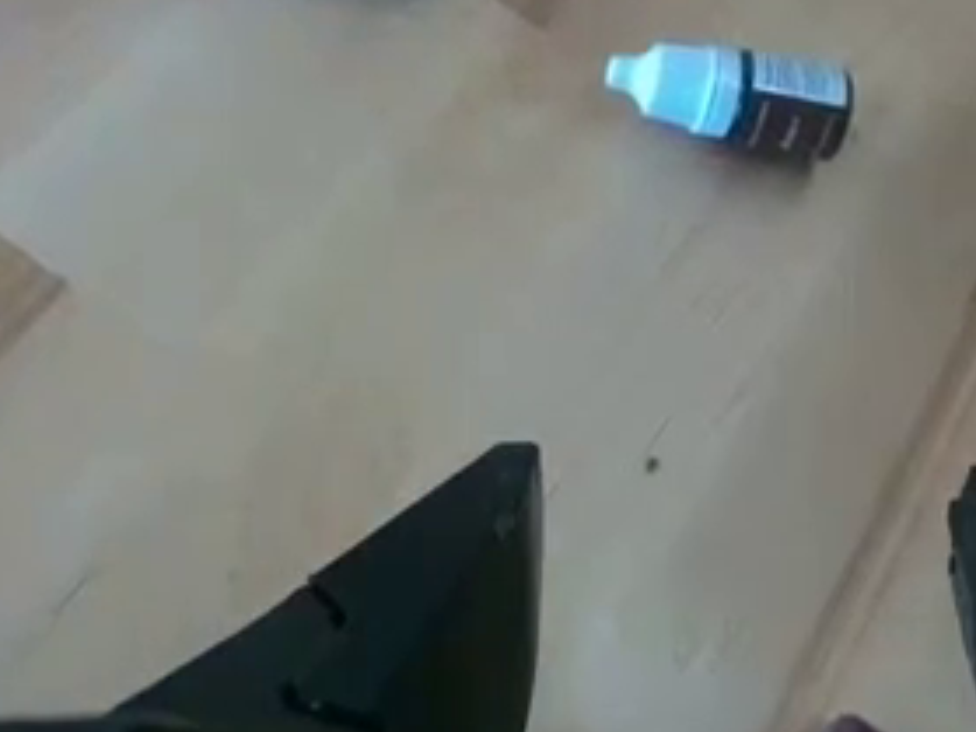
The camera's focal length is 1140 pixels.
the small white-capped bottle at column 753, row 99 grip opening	0.7 in
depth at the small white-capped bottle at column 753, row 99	8.7 in
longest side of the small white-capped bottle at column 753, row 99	1.9 in
